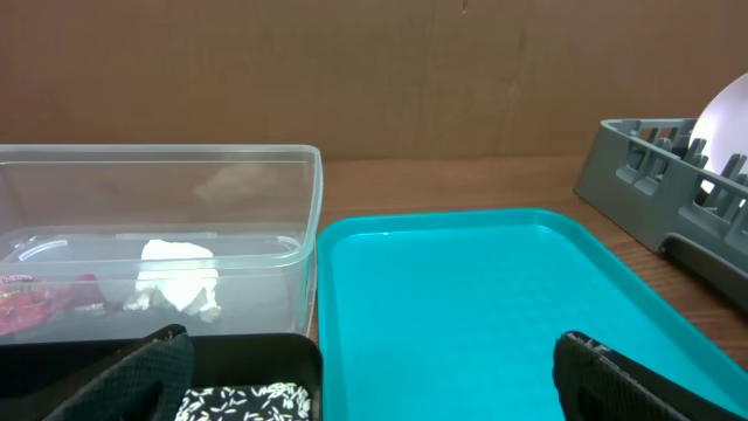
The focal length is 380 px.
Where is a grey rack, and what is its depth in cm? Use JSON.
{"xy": [643, 176], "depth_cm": 44.5}
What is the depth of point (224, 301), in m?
0.236
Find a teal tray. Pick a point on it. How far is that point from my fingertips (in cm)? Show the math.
Where the fingertips would meet: at (371, 346), depth ≈ 9.5 cm
Teal tray: at (456, 290), depth ≈ 35.4 cm
Ahead = object depth - fingertip depth = 35.4 - 9.5 = 25.9 cm
Right of the fingertips ≈ 7.7 cm
Down from the fingertips ≈ 4.0 cm
Total distance = √(ahead² + right² + down²) = √(25.9² + 7.7² + 4.0²) = 27.3 cm
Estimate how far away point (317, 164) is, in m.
0.350
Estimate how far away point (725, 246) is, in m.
0.357
